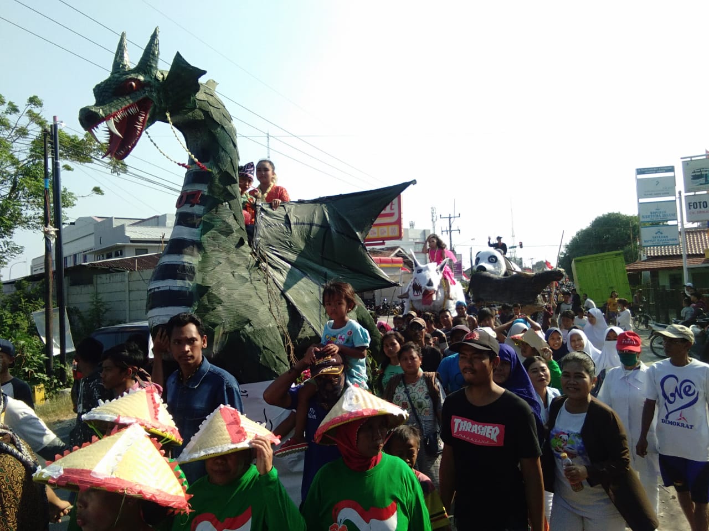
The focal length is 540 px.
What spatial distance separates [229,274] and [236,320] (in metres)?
0.49

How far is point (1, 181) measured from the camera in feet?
49.5

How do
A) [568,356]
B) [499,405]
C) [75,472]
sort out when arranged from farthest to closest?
[568,356] > [499,405] > [75,472]

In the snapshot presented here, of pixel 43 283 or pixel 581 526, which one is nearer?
pixel 581 526

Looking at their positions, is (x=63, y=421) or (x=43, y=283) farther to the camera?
(x=43, y=283)

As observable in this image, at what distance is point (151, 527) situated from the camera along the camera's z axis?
160cm

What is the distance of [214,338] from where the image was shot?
4145mm

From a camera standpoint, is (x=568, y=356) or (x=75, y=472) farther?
(x=568, y=356)

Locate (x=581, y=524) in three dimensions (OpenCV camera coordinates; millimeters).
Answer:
(1078, 1230, 2568)

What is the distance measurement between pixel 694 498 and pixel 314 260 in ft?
12.2

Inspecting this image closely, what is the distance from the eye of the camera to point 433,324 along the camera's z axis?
7777 millimetres

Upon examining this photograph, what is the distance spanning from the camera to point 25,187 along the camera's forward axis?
14930 mm

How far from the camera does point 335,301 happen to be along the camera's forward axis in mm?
3254

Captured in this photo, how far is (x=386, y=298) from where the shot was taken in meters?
31.5

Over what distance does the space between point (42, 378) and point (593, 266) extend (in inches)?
711

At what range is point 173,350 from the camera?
254cm

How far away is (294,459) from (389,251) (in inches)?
1102

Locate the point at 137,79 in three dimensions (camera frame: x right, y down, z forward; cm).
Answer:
(-187, -161, 468)

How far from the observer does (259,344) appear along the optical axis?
4246mm

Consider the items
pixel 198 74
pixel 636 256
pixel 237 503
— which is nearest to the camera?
pixel 237 503

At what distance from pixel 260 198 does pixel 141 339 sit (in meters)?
2.20

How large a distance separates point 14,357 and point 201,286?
1368 millimetres

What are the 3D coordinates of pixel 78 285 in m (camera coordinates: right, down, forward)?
(-8.76, 0.62, 17.22)
